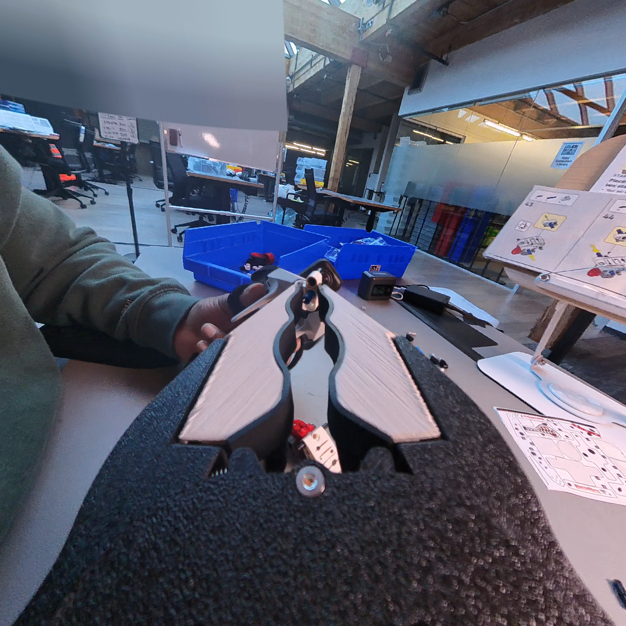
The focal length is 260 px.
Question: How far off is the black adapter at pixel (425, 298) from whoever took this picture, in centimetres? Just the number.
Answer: 62.8

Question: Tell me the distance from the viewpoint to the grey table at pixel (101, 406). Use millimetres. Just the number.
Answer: 257

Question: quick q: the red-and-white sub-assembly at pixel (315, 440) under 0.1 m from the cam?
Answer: No

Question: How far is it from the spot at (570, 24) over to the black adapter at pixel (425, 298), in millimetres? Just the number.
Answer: 4800

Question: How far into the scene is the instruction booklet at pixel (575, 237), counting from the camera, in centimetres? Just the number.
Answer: 35.7

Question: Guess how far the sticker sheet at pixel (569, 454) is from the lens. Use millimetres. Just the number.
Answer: 300

